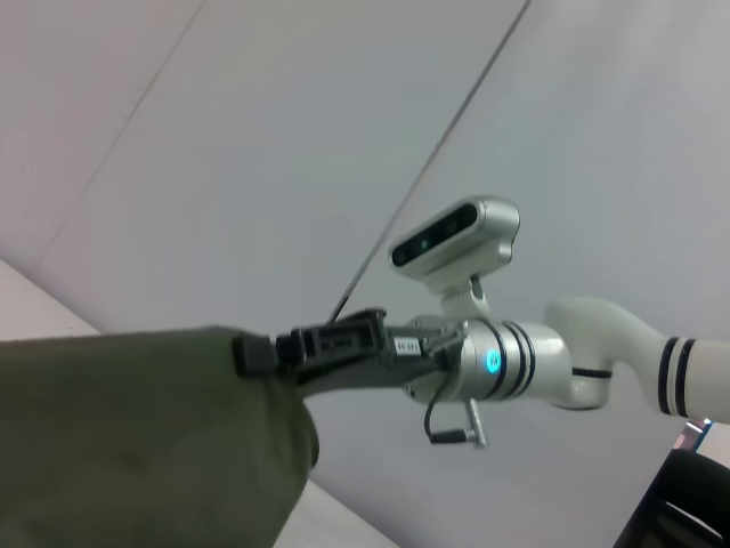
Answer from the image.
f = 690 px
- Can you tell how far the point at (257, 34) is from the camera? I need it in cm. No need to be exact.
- ~93 cm
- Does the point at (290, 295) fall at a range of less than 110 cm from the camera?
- yes
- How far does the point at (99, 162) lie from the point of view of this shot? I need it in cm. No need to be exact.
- ~95 cm
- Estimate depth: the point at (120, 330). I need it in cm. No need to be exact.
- ~91 cm
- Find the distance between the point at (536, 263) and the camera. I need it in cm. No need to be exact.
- ~82 cm
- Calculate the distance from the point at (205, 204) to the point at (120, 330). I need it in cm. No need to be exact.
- ~20 cm
